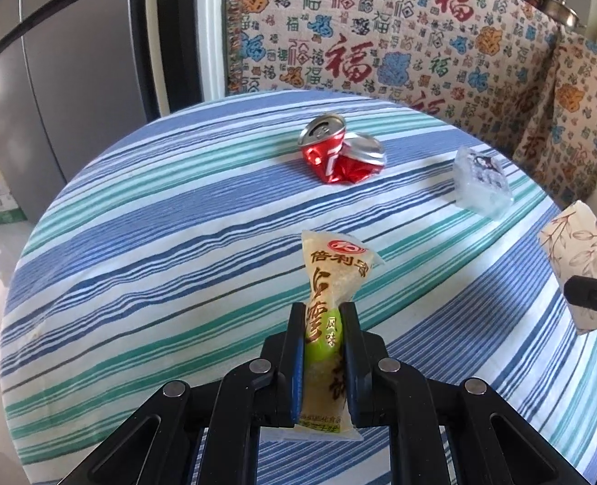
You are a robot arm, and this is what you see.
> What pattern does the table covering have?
It has blue, green and white stripes.
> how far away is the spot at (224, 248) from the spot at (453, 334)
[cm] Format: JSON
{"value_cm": 16.6}
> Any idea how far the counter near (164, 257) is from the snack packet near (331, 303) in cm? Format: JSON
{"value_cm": 13.6}
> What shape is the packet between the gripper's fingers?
It is long and narrow, with a flared top end.
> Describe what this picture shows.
A black gripper is positioned at a narrow snack packet on a table with a striped covering, with a crushed red can, a clear plastic item and a patterned paper-like item also on or near the table.
